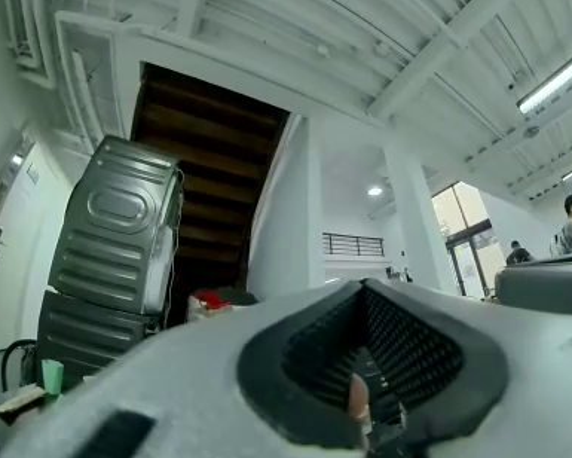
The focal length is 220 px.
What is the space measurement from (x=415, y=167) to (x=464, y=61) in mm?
1088

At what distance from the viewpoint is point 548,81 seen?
747 mm

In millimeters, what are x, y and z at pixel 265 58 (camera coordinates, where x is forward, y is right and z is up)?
(1472, -242, 1281)

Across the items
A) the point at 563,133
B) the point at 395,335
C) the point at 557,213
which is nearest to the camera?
the point at 395,335

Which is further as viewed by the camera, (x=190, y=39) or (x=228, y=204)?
(x=228, y=204)

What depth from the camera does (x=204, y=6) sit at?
1.111 m

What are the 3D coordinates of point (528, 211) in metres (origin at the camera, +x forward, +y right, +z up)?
(3.730, 6.169, 0.048)

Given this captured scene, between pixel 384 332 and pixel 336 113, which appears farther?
pixel 336 113

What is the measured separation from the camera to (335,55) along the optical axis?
54.33 inches

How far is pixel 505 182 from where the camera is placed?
113.25 inches

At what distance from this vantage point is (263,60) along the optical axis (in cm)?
147.9

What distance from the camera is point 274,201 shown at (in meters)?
2.280

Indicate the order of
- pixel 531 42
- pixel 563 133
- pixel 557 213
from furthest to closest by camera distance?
pixel 557 213
pixel 563 133
pixel 531 42

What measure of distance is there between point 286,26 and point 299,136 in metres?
0.914

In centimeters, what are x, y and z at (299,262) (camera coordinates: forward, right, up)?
(145.3, 7.9, -21.0)

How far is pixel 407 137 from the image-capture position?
187.8cm

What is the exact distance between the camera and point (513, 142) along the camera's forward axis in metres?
1.734

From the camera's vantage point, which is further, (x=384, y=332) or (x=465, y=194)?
(x=465, y=194)

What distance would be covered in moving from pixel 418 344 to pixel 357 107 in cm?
207.9

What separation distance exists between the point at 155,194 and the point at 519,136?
12.044 ft

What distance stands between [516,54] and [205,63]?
2637 mm

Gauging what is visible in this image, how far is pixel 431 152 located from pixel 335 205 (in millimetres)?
5590

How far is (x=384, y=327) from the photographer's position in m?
0.095
